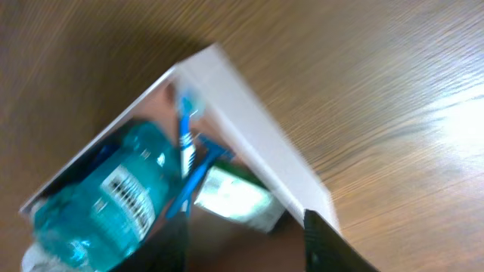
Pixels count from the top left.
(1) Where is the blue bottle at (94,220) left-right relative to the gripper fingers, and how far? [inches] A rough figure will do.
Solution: Should be 4 in to the left.
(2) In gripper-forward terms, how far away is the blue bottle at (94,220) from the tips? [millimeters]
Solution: It's 42 mm.
